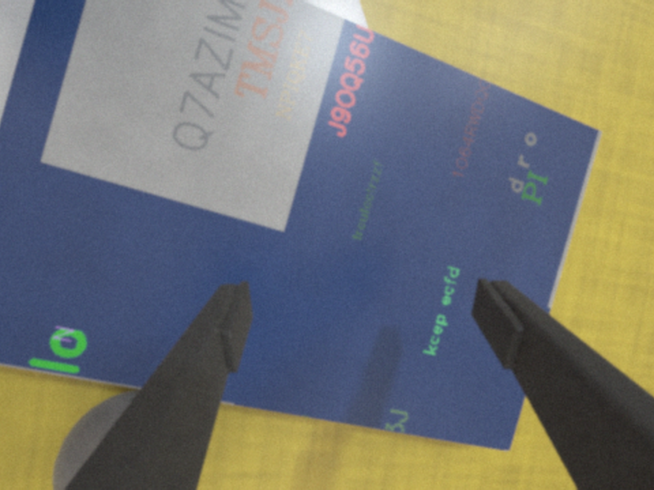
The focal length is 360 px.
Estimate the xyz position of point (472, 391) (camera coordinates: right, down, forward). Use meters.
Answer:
(0.061, 0.062, 0.151)

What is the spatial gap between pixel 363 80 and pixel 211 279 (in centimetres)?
9.1

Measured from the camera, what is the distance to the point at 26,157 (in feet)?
0.362

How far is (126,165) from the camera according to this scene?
0.382ft

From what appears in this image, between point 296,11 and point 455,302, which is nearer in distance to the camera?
point 296,11

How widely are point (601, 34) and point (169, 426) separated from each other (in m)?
0.244

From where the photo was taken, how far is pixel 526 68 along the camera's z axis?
0.563ft

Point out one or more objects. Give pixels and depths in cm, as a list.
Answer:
- book (273, 196): 12.8 cm

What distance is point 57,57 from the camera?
0.110m

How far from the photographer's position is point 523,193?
5.92 inches

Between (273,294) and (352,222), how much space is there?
1.57 inches

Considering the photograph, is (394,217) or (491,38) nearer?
(394,217)

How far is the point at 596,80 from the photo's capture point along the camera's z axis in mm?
181

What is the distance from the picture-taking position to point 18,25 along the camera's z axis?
0.125m

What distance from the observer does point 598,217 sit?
7.34 inches

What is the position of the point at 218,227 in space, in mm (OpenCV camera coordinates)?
(-38, -6, 124)

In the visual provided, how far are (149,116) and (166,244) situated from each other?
0.140ft
